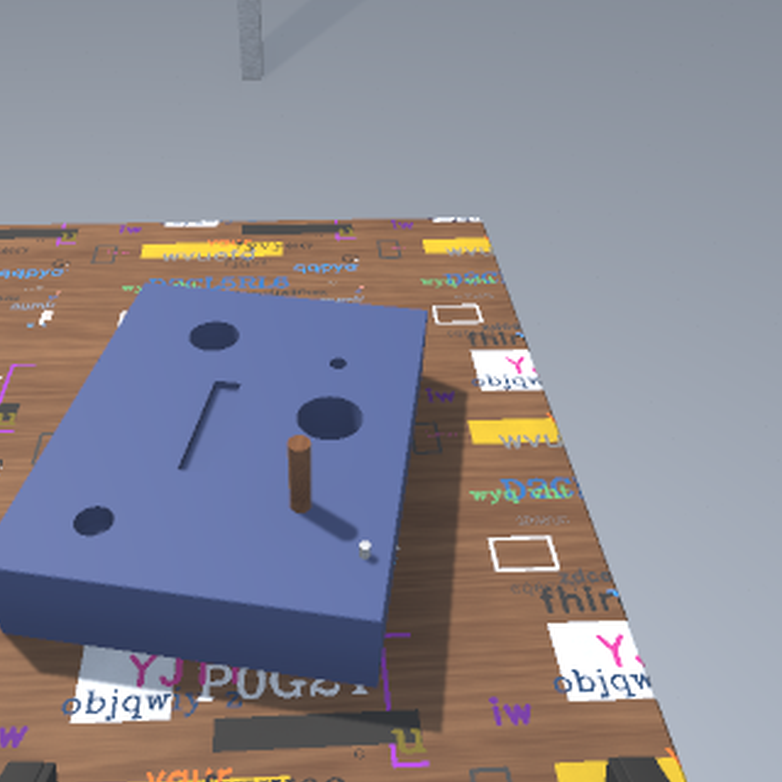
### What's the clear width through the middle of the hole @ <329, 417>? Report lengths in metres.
0.03

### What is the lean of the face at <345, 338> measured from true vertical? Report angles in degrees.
90

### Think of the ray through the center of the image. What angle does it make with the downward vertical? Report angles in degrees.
51

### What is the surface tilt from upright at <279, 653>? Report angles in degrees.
0

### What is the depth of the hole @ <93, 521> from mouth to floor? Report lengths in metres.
0.01

